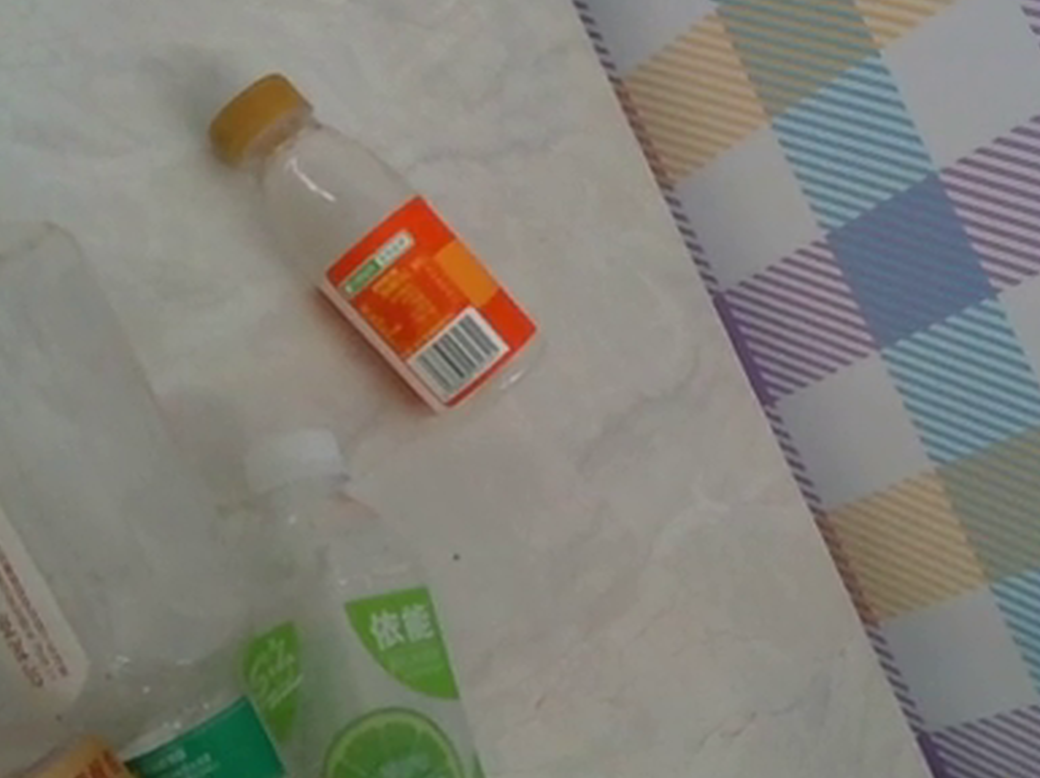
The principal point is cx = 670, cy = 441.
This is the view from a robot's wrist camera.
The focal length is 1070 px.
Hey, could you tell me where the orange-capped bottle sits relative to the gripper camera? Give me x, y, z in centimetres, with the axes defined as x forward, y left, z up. (42.6, 12.8, 8.8)
